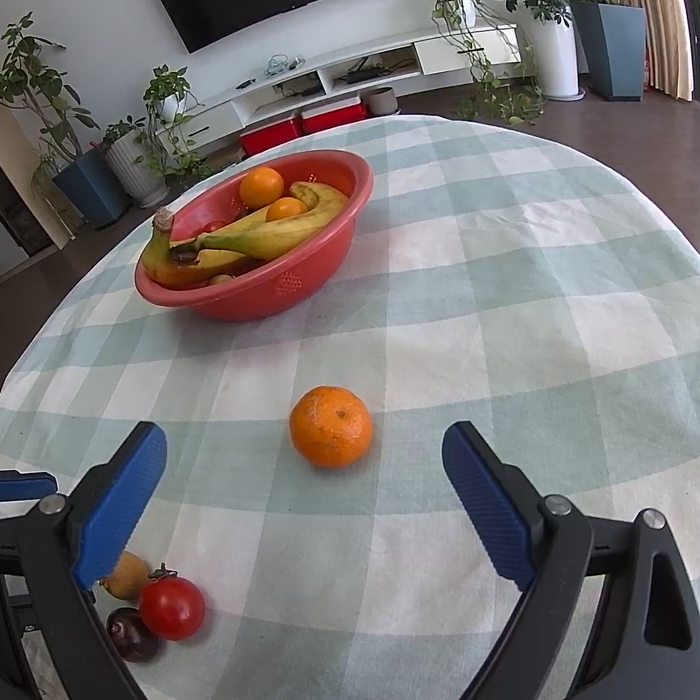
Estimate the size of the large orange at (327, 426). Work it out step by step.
True size ≈ 3.6 cm
Edge pixels: (289, 426), (372, 426)
Apparent size = 372 - 289 = 83 px
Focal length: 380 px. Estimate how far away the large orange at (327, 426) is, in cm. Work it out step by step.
Depth = focal length × true size / apparent size = 380 × 3.6 / 83 = 16.5 cm
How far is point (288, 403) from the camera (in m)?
0.209
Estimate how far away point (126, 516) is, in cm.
8.1
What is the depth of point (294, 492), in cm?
16.9
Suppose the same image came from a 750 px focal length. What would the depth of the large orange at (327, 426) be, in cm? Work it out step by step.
Depth = focal length × true size / apparent size = 750 × 3.6 / 83 = 32.5 cm
